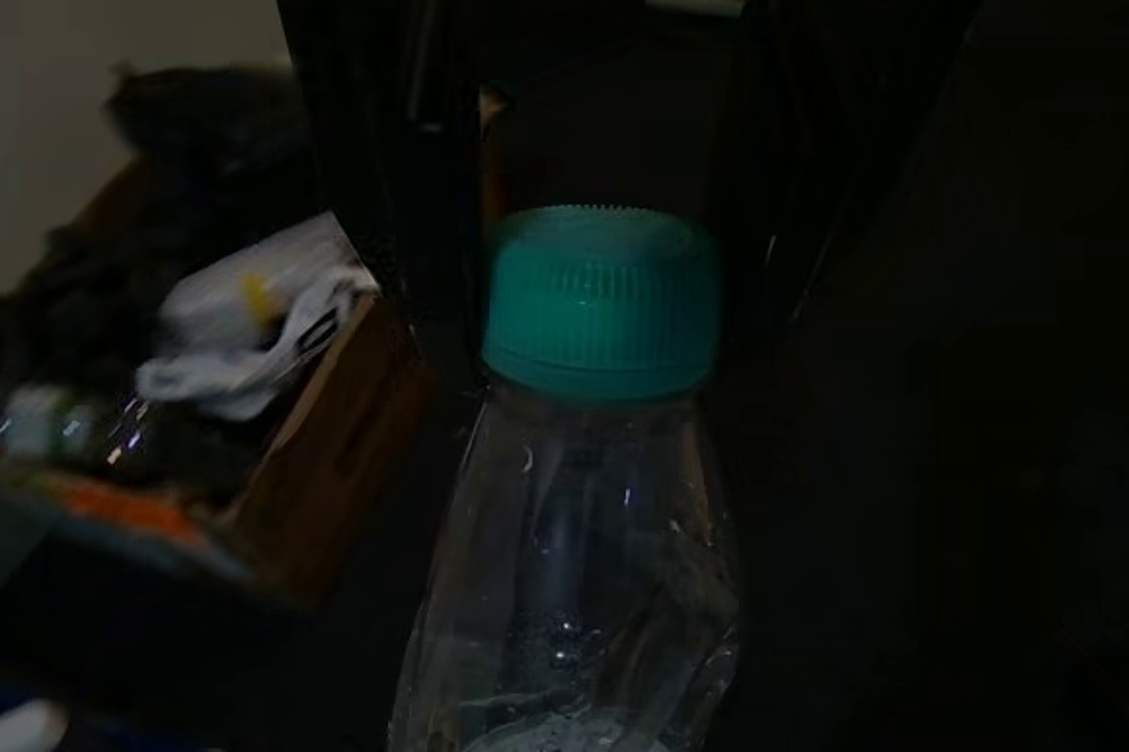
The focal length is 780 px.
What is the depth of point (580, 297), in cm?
7.8
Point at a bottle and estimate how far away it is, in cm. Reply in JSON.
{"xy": [570, 667], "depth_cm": 11.0}
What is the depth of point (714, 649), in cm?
11.6
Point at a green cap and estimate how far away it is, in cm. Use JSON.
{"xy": [605, 293], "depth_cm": 7.8}
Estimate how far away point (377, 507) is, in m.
0.663
